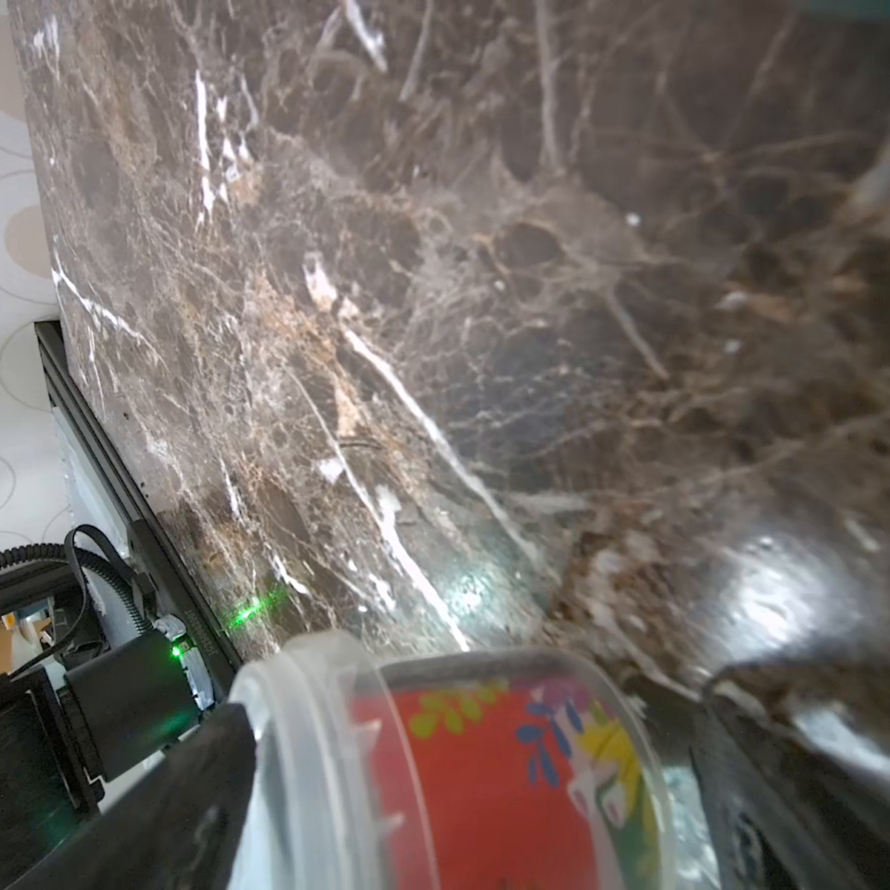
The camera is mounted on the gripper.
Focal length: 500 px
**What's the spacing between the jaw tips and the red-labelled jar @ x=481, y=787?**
15 millimetres

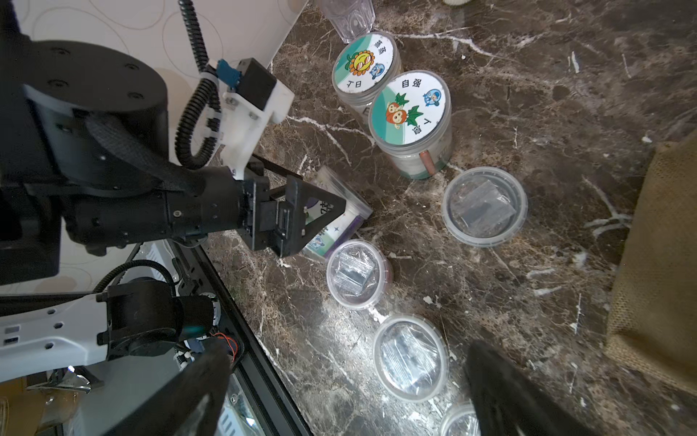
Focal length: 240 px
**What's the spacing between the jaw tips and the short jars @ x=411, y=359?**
158 millimetres

